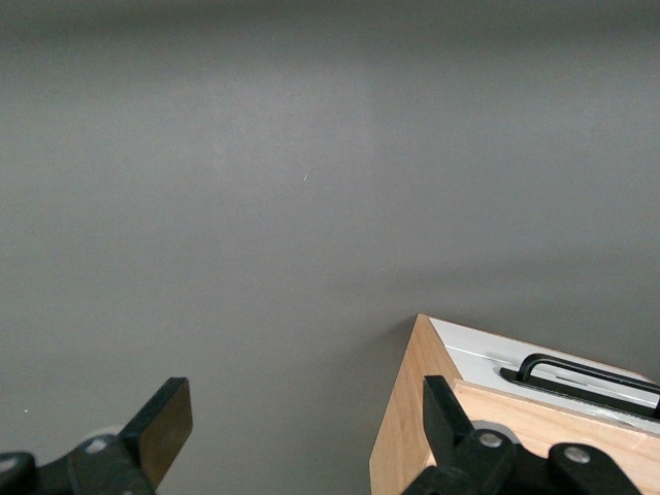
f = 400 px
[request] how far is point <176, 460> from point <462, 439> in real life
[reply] 67.1 centimeters
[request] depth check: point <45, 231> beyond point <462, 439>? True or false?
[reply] true
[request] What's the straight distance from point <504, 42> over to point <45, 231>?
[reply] 70.1 centimeters
